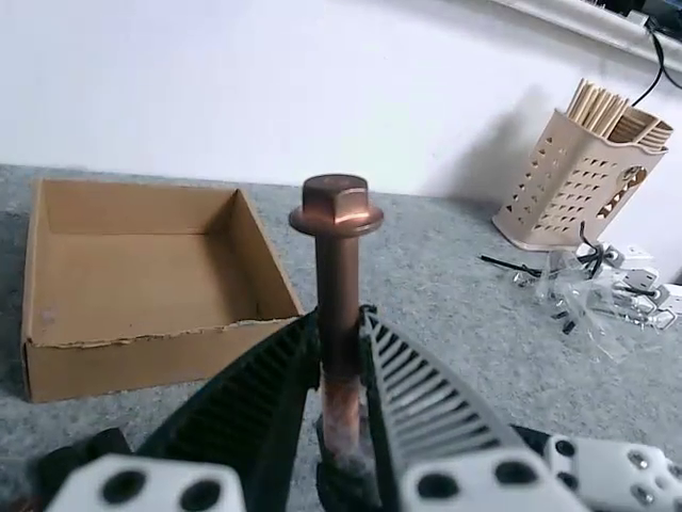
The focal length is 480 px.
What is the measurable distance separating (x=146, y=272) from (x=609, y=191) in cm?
62.5

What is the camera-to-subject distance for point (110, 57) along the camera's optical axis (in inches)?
19.33

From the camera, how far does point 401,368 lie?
0.103m

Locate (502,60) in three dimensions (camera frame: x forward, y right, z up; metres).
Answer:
(0.639, 0.211, 0.258)

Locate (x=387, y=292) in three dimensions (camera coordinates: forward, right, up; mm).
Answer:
(503, 46, -39)

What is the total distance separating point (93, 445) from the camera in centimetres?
27.9

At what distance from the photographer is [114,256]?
1.410ft

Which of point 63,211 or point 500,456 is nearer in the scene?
point 500,456

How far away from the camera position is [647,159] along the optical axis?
0.677 metres

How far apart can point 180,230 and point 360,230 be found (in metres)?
0.413

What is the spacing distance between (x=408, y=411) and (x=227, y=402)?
0.036m

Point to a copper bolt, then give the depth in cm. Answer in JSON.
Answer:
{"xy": [338, 268], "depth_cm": 11.4}

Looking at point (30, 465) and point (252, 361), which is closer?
point (252, 361)

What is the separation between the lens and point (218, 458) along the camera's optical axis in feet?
0.269

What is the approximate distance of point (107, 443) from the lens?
28.0 centimetres

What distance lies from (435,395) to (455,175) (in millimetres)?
675

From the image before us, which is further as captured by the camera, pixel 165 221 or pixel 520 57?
pixel 520 57

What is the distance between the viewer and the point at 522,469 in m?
0.074
